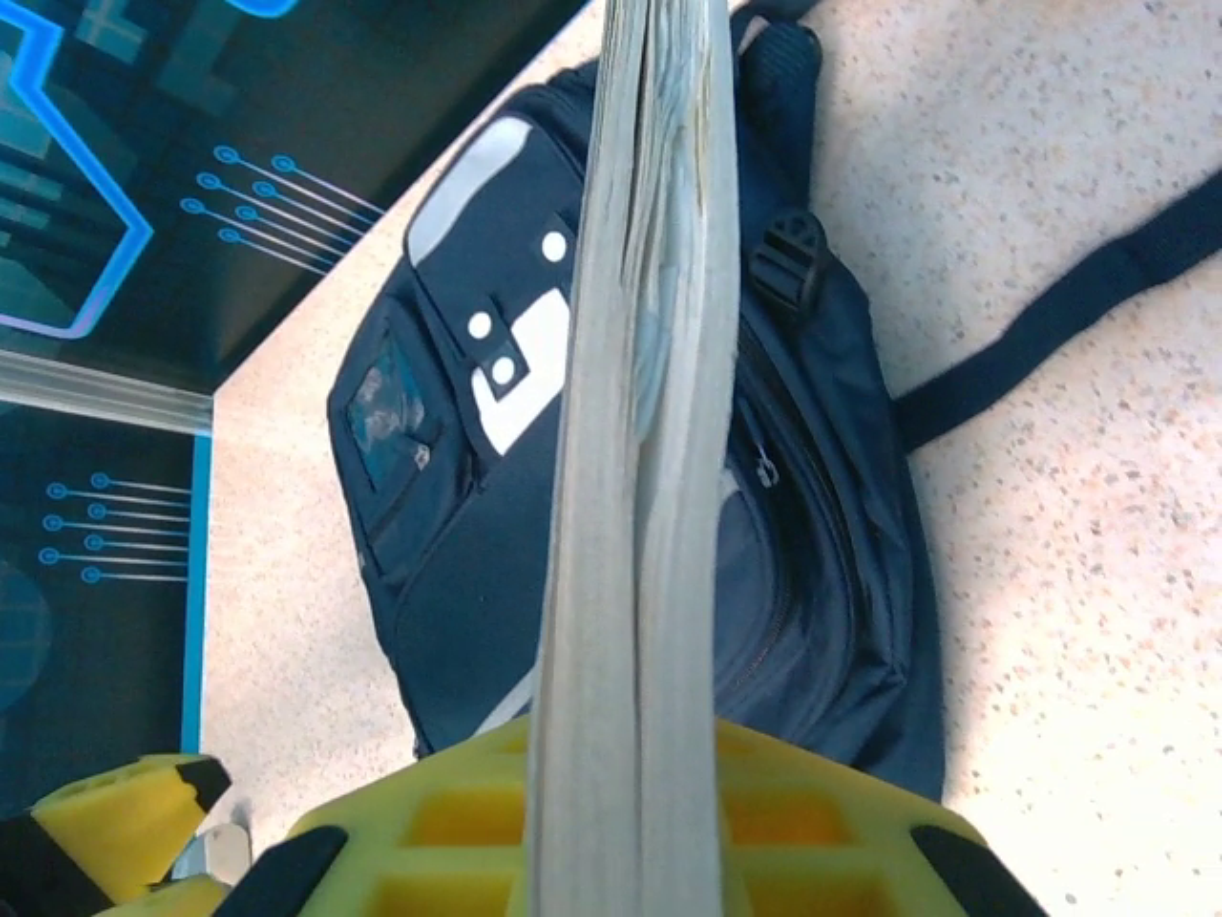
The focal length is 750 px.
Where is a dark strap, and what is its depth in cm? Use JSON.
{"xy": [1180, 237], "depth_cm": 25.3}
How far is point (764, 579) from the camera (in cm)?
26.4
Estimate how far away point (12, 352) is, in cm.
77.8
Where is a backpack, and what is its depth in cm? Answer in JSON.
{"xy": [443, 405], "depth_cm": 42.3}
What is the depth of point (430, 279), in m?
0.448
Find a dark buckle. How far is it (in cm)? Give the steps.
Pixel: (787, 266)
Opposite edges: (773, 307), (805, 211)
Size in pixels = sqrt((805 - 773)^2 + (307 - 211)^2) = 101 px
Real size ≈ 3.8 cm
Depth = focal length * real size / size in pixels = 750 * 3.8 / 101 = 28.2 cm
